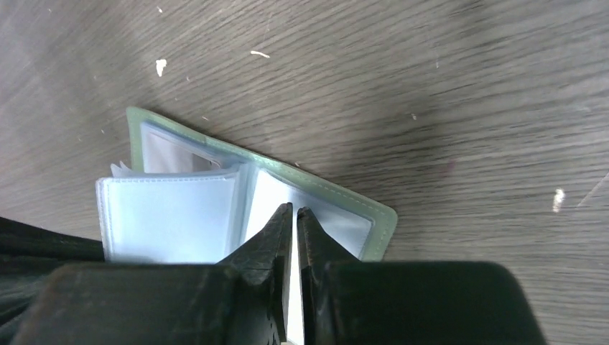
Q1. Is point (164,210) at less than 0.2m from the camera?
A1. Yes

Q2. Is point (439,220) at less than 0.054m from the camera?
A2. No

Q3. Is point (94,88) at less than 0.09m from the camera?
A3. No

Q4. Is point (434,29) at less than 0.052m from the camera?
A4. No

